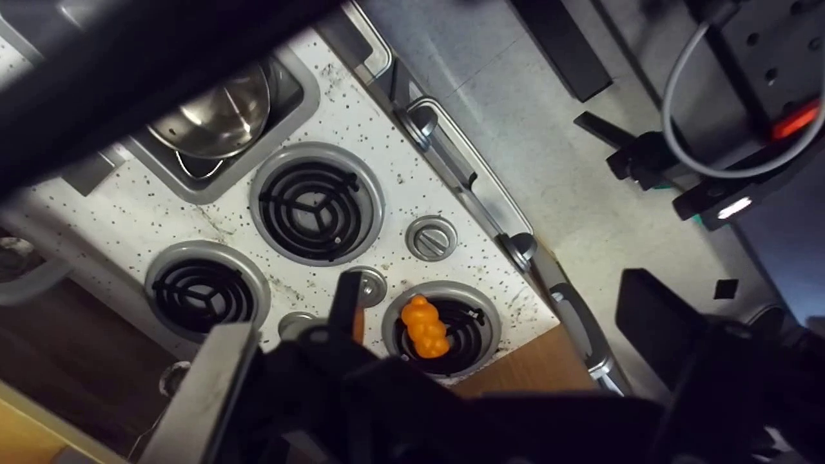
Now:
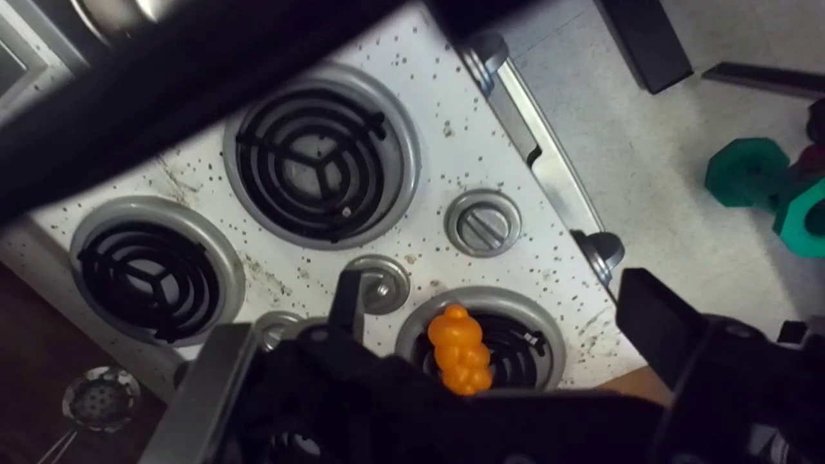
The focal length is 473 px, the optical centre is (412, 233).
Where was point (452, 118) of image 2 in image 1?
[402, 171]
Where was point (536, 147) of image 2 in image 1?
[473, 173]
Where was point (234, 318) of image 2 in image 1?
[265, 320]
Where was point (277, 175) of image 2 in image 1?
[288, 219]
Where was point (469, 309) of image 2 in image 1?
[428, 298]
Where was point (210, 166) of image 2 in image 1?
[241, 216]
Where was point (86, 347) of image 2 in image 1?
[160, 350]
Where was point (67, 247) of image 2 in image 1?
[142, 281]
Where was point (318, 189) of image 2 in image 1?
[317, 226]
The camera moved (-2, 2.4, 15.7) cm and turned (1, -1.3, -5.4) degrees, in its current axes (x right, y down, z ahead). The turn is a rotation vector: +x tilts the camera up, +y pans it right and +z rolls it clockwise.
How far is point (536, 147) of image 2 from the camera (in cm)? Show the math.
Match in image 1: (473, 173)
Lens distortion: small
Without the rotation = (473, 173) rotated by (-1, 1.3, 5.4) degrees = (489, 188)
Parallax in x = 489 − 536 = -47 px
Pixels from centre = 489 − 412 = 77 px
Depth = (focal length × move right − pixels from centre × move ahead) ÷ parallax = (473 × (-2) − 77 × 15.7) ÷ (-47) = (-946 − 1208.9) ÷ (-47) = -2154.9 ÷ (-47) = 45.8 cm
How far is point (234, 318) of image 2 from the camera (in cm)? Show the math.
Match in image 1: (265, 320)
Lens distortion: small
Without the rotation = (265, 320) rotated by (-1, 1.3, 5.4) degrees = (268, 314)
Parallax in x = 268 − 234 = 34 px
Pixels from centre = 268 − 412 = -144 px
Depth = (focal length × move right − pixels from centre × move ahead) ÷ parallax = (473 × (-2) − (-144) × 15.7) ÷ 34 = (-946 − (-2260.8)) ÷ 34 = 1314.8 ÷ 34 = 38.7 cm
